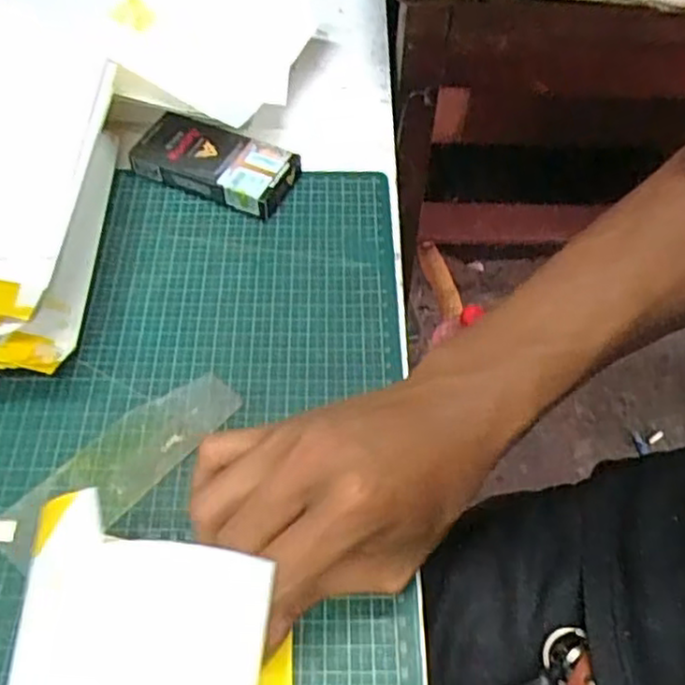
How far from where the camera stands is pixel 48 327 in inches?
14.20

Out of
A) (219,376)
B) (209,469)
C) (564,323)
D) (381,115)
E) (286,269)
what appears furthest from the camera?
(381,115)

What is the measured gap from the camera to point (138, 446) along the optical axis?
345 mm

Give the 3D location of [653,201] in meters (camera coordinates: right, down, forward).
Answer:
(0.155, -0.070, 0.354)

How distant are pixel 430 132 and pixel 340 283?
0.193 meters

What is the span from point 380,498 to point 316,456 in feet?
0.091

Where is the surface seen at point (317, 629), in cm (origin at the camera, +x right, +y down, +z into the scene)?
(-1.0, 12.1, 30.0)

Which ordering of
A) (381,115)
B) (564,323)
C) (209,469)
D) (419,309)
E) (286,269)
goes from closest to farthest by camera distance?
(209,469), (564,323), (286,269), (381,115), (419,309)

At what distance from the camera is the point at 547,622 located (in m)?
0.378

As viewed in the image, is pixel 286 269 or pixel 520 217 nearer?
pixel 286 269

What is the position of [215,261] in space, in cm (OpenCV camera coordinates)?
(-7.4, -4.7, 41.7)

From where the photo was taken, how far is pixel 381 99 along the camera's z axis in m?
0.516

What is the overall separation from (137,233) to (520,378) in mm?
244

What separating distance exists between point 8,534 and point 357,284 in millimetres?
218

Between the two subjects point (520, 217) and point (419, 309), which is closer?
point (520, 217)

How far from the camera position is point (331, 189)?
1.486 ft

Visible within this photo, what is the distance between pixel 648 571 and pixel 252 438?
0.222 metres

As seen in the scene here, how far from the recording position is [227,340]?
1.265ft

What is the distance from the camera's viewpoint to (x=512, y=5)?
0.439 meters

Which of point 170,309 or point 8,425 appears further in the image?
point 170,309

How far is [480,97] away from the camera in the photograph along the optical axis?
0.510 metres

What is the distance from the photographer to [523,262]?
133.5 centimetres

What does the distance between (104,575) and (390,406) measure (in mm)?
129
